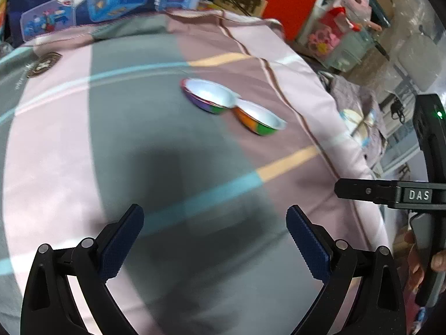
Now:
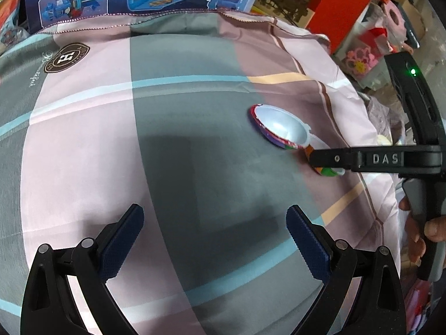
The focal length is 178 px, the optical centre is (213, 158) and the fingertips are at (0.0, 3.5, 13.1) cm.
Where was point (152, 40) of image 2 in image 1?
[109, 44]
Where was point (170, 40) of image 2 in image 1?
[124, 42]
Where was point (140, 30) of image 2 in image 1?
[100, 37]
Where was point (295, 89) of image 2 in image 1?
[235, 67]
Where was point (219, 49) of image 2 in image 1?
[165, 43]
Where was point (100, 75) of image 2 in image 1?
[69, 75]
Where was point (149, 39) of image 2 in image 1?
[107, 43]
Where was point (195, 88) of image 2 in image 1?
[137, 75]
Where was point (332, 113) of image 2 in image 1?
[277, 85]
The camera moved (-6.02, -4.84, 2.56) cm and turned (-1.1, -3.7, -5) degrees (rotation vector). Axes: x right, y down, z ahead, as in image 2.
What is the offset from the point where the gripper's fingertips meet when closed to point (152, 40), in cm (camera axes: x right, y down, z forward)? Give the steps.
Same point in image 1: (109, 44)
Lens distortion: too large to triangulate
Estimated depth ≈ 20.7 cm
Right of the camera ≈ -8.9 cm
Down from the camera ≈ -17.0 cm
Offset = (right, down, depth) - fingertips = (-8.9, -17.0, 20.7) - (0.0, 3.5, 13.1) = (-8.9, -20.5, 7.6) cm
Would the fingertips close on that exact spot? no
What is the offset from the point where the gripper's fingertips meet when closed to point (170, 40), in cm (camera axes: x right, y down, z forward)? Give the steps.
Same point in image 1: (124, 42)
Lens distortion: too large to triangulate
Estimated depth ≈ 21.4 cm
Right of the camera ≈ -6.3 cm
Down from the camera ≈ -17.1 cm
Offset = (right, down, depth) - fingertips = (-6.3, -17.1, 21.4) - (0.0, 3.5, 13.1) = (-6.3, -20.6, 8.3) cm
Would the fingertips close on that exact spot? no
